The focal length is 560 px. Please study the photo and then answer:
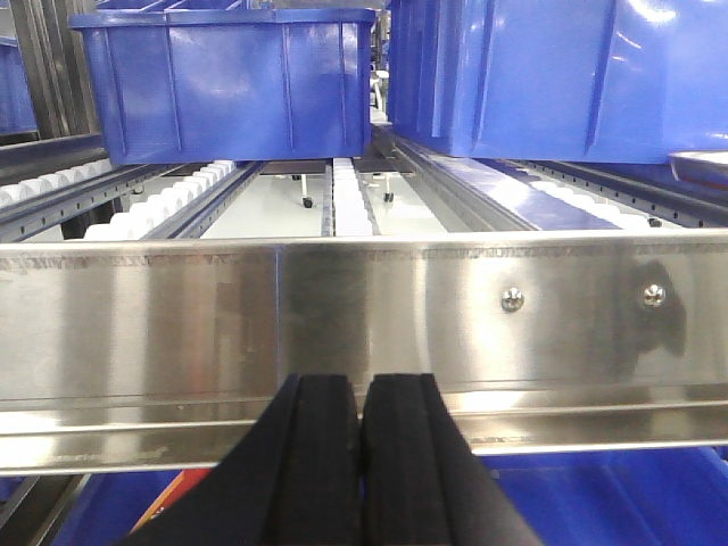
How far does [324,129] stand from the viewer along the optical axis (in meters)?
0.698

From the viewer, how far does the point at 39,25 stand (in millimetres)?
850

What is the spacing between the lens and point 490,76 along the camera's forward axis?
1.574 feet

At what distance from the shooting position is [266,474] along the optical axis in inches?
3.04

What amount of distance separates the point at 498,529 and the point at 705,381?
0.220 m

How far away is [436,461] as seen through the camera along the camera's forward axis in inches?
3.20

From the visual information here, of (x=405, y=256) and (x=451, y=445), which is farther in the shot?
(x=405, y=256)

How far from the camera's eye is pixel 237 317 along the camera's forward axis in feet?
0.737

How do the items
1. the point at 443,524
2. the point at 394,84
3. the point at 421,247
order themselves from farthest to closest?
the point at 394,84
the point at 421,247
the point at 443,524

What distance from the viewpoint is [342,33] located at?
2.121 ft

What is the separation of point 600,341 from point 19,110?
109.8 centimetres

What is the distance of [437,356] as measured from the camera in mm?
231

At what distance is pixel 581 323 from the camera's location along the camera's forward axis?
0.231 meters

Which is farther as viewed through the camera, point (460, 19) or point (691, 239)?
point (460, 19)

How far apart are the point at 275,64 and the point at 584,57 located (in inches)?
13.52

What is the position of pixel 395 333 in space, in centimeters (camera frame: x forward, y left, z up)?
(22.8, -1.8, -3.5)

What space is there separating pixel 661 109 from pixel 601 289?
0.321m

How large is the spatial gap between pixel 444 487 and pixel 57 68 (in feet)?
3.246

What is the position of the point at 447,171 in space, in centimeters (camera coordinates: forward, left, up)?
(46.4, -8.0, 6.4)

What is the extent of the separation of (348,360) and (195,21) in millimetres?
526

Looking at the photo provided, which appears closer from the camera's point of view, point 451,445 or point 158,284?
point 451,445

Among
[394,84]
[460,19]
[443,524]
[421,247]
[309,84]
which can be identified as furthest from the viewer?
[394,84]

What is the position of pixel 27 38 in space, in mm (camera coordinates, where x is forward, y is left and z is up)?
(855, 490, 319)
